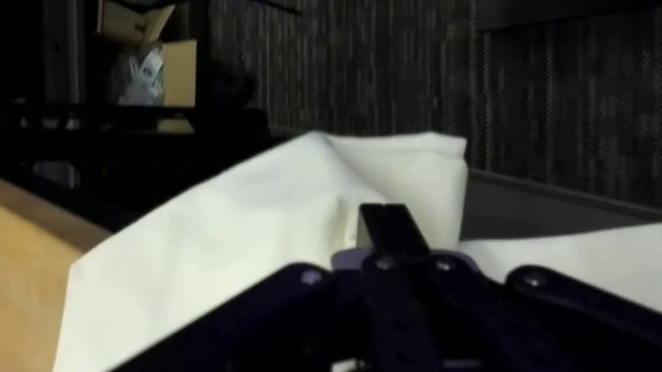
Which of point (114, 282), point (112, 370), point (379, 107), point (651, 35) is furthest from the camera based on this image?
point (379, 107)

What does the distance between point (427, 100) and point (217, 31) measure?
693 millimetres

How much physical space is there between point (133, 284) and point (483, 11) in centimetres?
100.0

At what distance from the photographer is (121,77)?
1.576m

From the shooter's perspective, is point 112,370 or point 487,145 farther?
point 487,145

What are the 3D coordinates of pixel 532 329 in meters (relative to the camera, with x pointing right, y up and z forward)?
(0.036, -0.026, 0.098)

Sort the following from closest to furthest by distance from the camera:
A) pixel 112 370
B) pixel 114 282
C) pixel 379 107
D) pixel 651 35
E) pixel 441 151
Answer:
1. pixel 112 370
2. pixel 441 151
3. pixel 114 282
4. pixel 651 35
5. pixel 379 107

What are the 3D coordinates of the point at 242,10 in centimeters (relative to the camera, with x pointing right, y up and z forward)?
(-24.4, 48.4, 142.0)

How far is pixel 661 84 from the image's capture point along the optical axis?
90.1 cm

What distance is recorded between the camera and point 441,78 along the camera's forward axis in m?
1.107

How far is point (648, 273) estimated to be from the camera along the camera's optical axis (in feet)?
0.505

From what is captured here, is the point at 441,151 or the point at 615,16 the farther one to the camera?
the point at 615,16

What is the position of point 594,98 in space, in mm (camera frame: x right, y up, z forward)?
(463, 155, 956)

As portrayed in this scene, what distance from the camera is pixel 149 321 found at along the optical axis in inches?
7.54

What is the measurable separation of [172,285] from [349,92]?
108.3 centimetres

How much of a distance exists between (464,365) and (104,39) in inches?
61.58

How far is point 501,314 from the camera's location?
10.1 cm

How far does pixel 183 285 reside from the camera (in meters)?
0.189

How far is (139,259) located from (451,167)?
0.391 feet

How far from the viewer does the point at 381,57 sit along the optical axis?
1.182 m

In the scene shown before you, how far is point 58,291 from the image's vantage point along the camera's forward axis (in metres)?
0.279

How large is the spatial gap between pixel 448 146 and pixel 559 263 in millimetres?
48

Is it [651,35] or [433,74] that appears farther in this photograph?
[433,74]
